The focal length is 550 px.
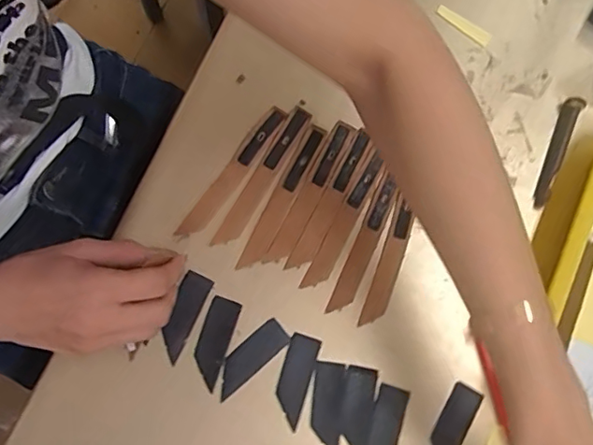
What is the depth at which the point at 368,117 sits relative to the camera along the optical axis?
316mm

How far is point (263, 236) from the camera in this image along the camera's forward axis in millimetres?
421

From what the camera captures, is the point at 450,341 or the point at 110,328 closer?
the point at 110,328

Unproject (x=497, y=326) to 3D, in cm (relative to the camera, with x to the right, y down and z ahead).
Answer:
(10.4, 5.4, 28.4)

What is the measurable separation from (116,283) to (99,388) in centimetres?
9.8

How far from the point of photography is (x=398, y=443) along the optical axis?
1.297 feet

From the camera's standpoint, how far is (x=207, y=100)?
0.455 meters

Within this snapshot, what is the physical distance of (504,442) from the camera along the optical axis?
39.7 cm

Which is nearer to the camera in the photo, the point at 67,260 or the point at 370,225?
the point at 67,260

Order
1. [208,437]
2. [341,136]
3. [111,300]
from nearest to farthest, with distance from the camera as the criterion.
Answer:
[111,300]
[208,437]
[341,136]

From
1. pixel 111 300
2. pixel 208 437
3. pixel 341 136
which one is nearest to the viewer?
pixel 111 300

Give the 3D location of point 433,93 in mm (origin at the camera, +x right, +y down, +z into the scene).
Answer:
(70, -66, 280)

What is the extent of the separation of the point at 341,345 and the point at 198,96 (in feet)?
0.767

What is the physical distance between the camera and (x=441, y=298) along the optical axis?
1.370 ft

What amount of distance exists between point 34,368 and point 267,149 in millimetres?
313

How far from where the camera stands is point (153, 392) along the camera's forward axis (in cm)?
39.6

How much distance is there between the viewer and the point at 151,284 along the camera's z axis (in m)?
0.360

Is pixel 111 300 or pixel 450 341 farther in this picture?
pixel 450 341

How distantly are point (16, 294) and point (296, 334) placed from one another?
19.1cm

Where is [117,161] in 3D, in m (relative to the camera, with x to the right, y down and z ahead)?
(-0.155, -0.053, 0.471)

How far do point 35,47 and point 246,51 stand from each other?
0.644 ft

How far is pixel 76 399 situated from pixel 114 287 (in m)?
0.108

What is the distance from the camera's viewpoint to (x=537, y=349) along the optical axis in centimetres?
27.4
